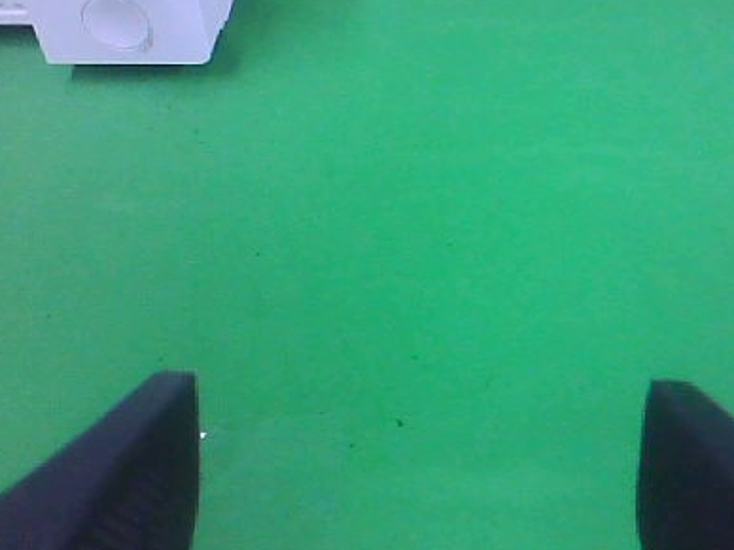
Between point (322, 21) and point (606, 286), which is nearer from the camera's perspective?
point (606, 286)

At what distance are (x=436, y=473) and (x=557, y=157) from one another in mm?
186

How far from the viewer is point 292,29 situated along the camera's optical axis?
56.1 cm

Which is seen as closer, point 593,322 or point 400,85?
point 593,322

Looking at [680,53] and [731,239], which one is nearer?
[731,239]

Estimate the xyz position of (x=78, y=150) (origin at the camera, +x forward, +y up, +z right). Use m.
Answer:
(0.509, 0.067, -0.152)

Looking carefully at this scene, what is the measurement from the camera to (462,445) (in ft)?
1.263

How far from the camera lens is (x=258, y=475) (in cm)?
38.5

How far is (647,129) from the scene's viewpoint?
0.489m

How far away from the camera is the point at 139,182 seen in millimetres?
491

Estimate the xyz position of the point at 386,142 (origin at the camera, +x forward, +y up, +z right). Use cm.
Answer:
(49.6, 7.0, 1.0)

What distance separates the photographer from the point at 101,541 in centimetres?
8.1

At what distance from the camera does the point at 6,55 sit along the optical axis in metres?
0.561

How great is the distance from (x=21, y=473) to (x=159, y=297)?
0.093 metres

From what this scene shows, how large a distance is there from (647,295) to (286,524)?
18.5 centimetres

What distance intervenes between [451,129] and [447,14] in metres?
0.101

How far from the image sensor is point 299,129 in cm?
50.7

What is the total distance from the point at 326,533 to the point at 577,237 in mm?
181

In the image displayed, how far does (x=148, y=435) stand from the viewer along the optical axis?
9.6cm

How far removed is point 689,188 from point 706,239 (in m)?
0.033

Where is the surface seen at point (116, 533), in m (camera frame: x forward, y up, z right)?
(0.086, -0.022, -0.021)
